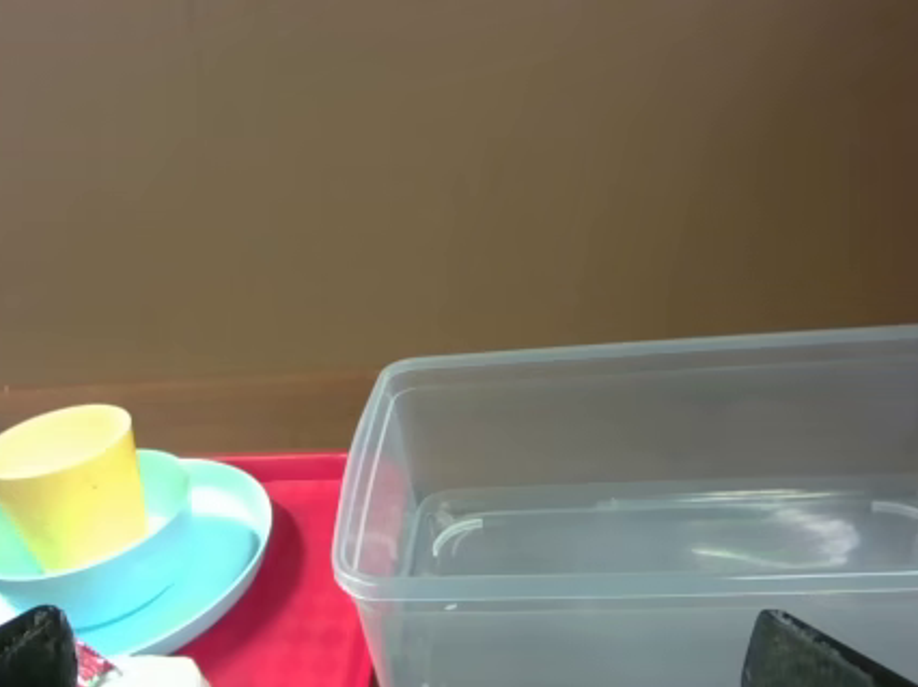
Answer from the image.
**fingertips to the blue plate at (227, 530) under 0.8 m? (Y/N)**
Y

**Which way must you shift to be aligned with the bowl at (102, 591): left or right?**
left

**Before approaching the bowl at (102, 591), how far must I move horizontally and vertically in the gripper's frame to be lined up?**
left by 15.1 cm, down by 16.1 cm

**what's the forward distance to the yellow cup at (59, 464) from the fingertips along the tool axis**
about 23.2 cm

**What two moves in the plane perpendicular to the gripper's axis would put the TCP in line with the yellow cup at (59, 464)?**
left by 17.9 cm, down by 11.2 cm

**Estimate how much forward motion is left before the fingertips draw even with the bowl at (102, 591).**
about 19.3 cm

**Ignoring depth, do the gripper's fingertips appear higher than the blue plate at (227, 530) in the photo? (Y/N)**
N

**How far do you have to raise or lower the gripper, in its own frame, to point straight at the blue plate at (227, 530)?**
down by 17.6 cm

